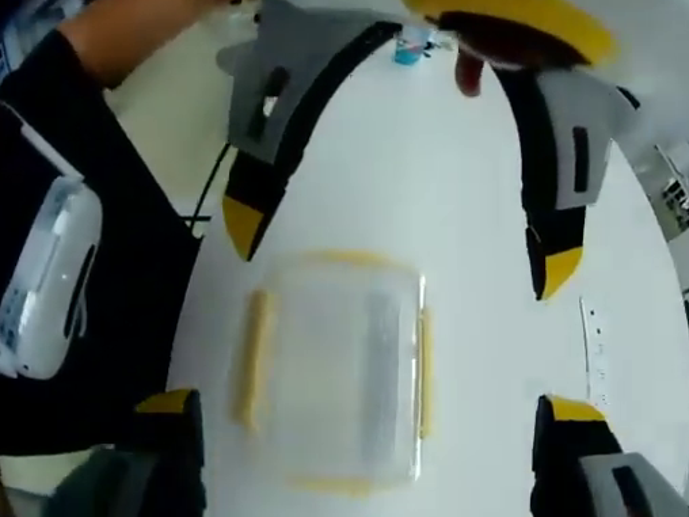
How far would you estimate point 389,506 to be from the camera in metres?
0.210

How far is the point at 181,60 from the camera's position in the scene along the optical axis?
1966mm

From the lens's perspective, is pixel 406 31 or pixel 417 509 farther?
pixel 406 31

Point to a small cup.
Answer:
(412,46)

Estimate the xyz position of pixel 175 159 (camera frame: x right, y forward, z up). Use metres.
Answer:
(-1.003, 1.405, 0.593)

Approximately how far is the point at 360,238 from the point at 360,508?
31.5cm

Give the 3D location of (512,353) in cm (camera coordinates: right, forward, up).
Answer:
(20.7, 29.6, -11.7)

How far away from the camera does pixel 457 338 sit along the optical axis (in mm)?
302

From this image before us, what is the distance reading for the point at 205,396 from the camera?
0.827ft

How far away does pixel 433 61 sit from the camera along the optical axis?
2.160 feet

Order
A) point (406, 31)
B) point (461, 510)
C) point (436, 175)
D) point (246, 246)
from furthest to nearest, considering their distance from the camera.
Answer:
point (406, 31) > point (436, 175) > point (461, 510) > point (246, 246)

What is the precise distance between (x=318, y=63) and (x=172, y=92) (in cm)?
252.4

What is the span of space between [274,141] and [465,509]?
0.376m

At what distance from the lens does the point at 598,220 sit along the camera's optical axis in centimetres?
43.2

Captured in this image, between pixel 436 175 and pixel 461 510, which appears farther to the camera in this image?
pixel 436 175

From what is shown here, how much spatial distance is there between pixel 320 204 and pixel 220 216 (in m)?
0.137

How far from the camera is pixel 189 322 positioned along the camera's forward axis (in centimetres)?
28.8

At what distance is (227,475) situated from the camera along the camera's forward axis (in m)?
0.214
